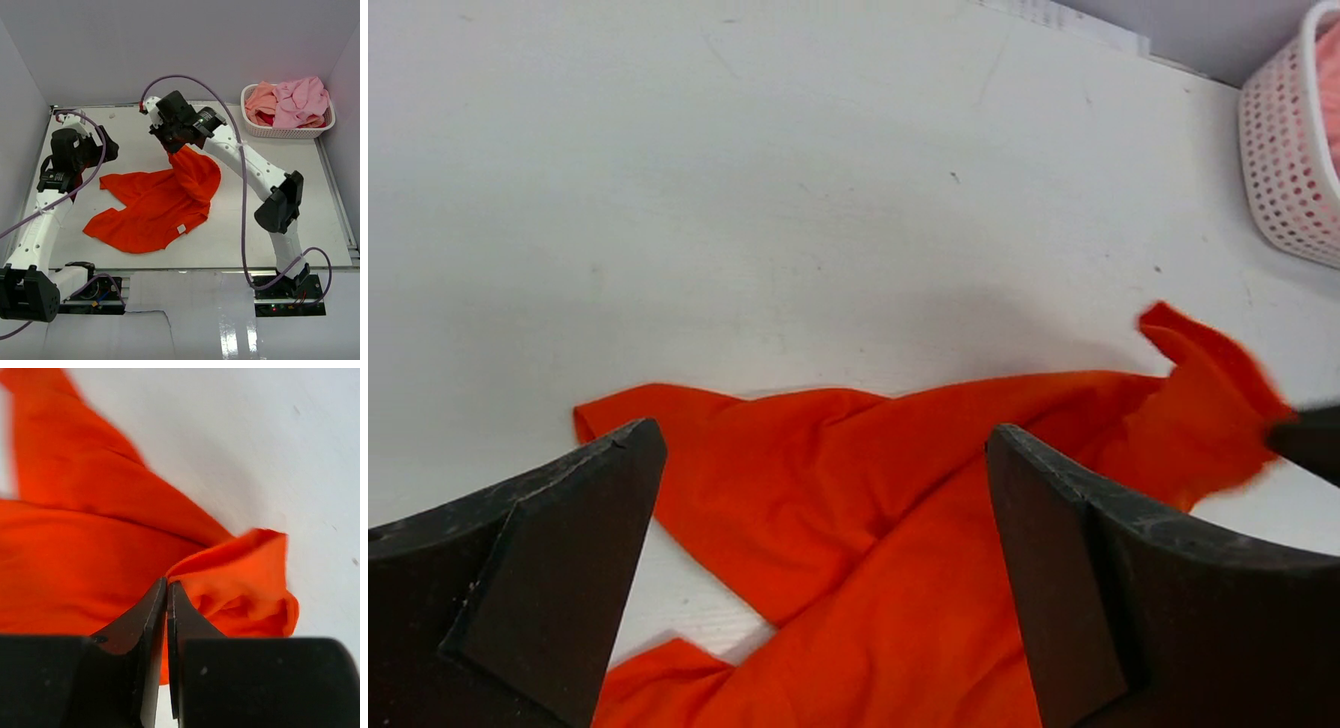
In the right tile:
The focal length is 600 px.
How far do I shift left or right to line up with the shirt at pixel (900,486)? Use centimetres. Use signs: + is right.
4.1

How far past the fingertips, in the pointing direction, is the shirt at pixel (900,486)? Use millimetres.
103

